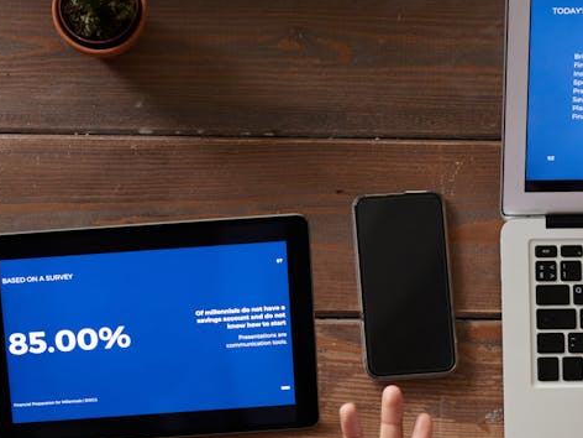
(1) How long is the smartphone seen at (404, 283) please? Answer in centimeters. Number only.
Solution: 14.0
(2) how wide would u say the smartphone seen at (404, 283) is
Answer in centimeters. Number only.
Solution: 6.9
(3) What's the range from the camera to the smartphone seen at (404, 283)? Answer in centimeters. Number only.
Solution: 101.4
